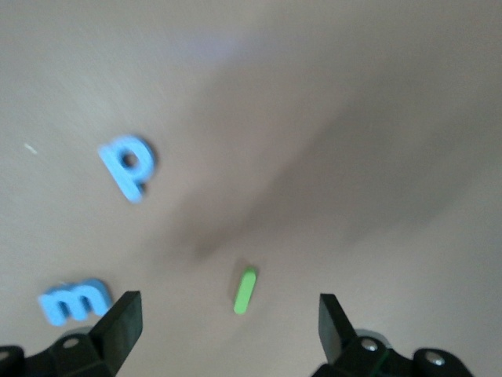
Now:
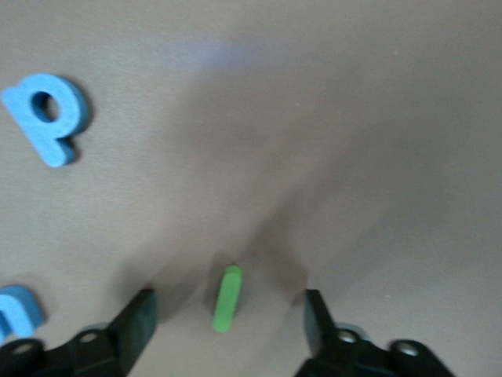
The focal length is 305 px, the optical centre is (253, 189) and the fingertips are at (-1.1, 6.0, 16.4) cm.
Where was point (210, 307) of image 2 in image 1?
[232, 296]
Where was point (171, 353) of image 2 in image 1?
[200, 328]
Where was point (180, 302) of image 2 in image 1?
[210, 293]
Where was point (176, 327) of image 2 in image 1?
[205, 310]
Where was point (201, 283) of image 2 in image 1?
[225, 279]
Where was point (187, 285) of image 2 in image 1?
[215, 281]
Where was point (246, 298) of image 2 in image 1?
[258, 290]
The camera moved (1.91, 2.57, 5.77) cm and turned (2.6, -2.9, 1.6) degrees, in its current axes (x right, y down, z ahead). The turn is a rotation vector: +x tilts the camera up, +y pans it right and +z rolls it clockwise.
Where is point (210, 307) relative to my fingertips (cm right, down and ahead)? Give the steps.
Match in image 1: (232, 296)
Lens distortion: small
With the camera's turn undone = (232, 296) rotated by (-2.6, 2.9, -1.6) degrees = (250, 312)
Disparity in x = 250 - 210 = 40 px
Pixels from centre = 250 - 253 = -3 px
Depth = (focal length × move right - pixels from centre × move ahead) / disparity = (305 × 1.91 - (-3) × 5.77) / 40 = (582.55 - (-17.31)) / 40 = 599.86 / 40 = 15.0 cm
Right of the camera = (x - centre x) × depth / focal length = (210 - 253) × 15.0 / 305 = -2.1 cm
Down from the camera = (y - centre y) × depth / focal length = (307 - 189) × 15.0 / 305 = 5.8 cm
Offset = (right, down, depth) - fingertips = (-2.1, 5.8, 15.0) - (-1.1, 6.0, 16.4) = (-1.0, -0.2, -1.4) cm
Between the fingers? yes
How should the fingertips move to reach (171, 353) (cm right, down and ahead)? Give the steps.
Match in image 1: (200, 328)
Lens distortion: small
With the camera's turn undone = (200, 328) rotated by (-2.6, 2.9, -1.6) degrees = (219, 345)
Disparity in x = 219 - 171 = 48 px
Pixels from centre = 219 - 253 = -34 px
Depth = (focal length × move right - pixels from centre × move ahead) / disparity = (305 × 1.91 - (-34) × 5.77) / 48 = (582.55 - (-196.18)) / 48 = 778.73 / 48 = 16.2 cm
Right of the camera = (x - centre x) × depth / focal length = (171 - 253) × 16.2 / 305 = -4.4 cm
Down from the camera = (y - centre y) × depth / focal length = (353 - 189) × 16.2 / 305 = 8.7 cm
Offset = (right, down, depth) - fingertips = (-4.4, 8.7, 16.2) - (-1.1, 6.0, 16.4) = (-3.3, 2.7, -0.2) cm
Between the fingers? no
